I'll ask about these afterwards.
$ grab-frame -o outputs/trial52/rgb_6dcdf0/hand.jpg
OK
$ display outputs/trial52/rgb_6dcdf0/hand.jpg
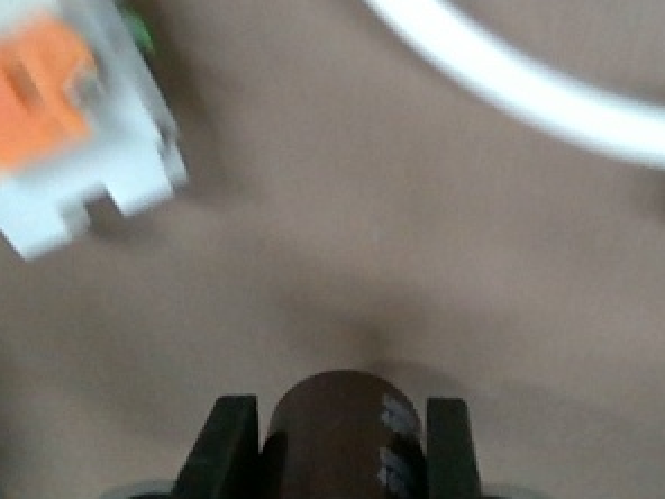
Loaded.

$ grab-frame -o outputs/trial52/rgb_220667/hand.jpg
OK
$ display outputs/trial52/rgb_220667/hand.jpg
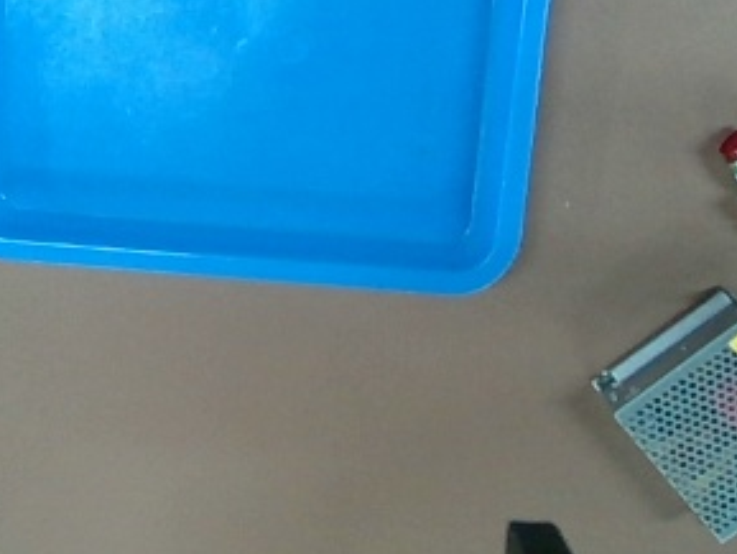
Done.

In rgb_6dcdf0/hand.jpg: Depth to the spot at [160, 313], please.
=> Somewhere near 18.1 centimetres.
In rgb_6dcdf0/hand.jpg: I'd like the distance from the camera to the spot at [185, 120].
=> Maybe 16.5 centimetres.
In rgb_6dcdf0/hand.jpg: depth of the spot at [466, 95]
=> I'd say 15.6 centimetres.
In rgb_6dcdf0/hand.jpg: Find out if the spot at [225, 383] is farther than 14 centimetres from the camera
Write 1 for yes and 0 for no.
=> 1
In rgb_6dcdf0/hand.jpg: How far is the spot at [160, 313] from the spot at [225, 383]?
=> It comes to 2.0 centimetres.
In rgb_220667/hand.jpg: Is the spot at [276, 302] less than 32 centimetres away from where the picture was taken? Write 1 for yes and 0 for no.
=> 0
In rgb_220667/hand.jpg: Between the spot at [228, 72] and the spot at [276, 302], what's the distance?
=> I get 14.3 centimetres.
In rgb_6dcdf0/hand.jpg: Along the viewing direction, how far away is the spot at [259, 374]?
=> I'd say 18.3 centimetres.
